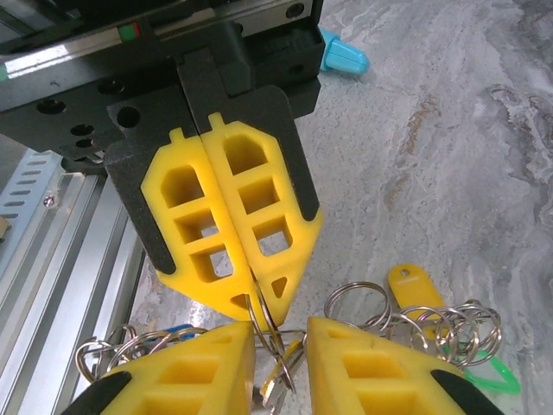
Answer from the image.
Behind the surface at (x=435, y=316), at a greater camera distance, sits the surface at (x=329, y=175), by 3 inches.
Behind the surface at (x=247, y=111), at a greater camera distance, sits the surface at (x=18, y=159), by 8 inches.
Behind the surface at (x=263, y=66), at a greater camera distance, sits the surface at (x=21, y=197), by 6 inches.
In this image, the depth of the surface at (x=54, y=166) is roughly 11 inches.
